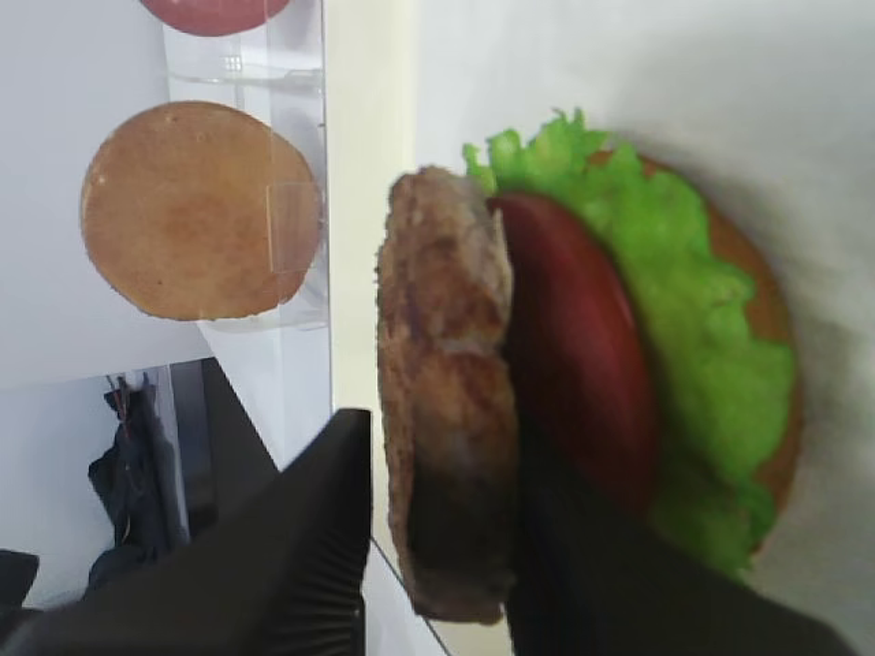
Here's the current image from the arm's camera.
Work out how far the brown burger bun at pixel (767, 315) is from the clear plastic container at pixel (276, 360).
~37.6 cm
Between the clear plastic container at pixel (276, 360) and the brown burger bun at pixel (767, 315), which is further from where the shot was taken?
The clear plastic container
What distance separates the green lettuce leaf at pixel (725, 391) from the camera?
~9.8 cm
